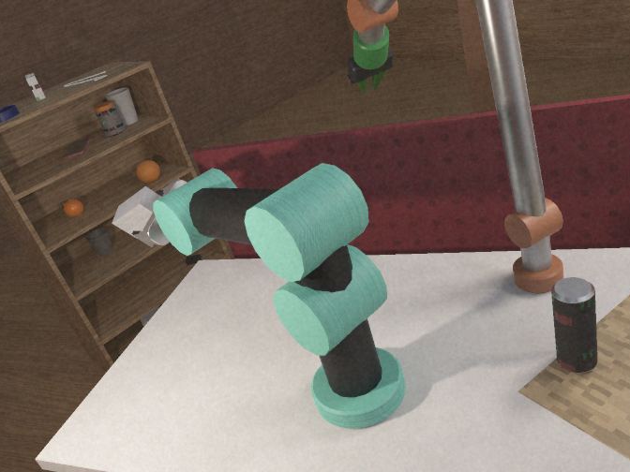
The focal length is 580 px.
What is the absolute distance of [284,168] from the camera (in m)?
1.344

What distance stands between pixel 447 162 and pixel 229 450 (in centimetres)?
70.3

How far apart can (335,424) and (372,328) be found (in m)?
0.215

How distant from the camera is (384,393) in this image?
2.737 feet

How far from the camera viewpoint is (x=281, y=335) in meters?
1.067

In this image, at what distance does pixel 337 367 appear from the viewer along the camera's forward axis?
0.818m

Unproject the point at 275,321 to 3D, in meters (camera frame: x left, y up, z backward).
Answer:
(0.076, -0.163, -1.108)

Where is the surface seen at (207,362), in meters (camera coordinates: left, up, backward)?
(0.195, -0.230, -1.057)

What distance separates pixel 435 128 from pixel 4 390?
6.494 ft

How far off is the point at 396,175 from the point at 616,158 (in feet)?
1.386

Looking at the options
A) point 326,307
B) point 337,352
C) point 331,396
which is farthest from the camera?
point 331,396

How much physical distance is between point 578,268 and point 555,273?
76 millimetres

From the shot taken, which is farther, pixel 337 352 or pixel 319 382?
pixel 319 382

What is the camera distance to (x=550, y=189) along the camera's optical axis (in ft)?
3.807

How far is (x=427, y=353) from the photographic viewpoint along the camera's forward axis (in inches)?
36.58

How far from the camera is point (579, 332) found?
2.544 ft

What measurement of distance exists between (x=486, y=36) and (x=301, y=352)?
0.584 meters

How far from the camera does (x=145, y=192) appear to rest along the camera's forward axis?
1.172 m

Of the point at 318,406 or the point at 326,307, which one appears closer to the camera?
the point at 326,307

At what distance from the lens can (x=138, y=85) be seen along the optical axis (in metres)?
2.018

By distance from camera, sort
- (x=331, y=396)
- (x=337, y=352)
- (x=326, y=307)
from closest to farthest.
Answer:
(x=326, y=307), (x=337, y=352), (x=331, y=396)

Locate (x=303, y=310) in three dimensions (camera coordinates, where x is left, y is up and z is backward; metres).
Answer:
(0.015, -0.096, -0.749)
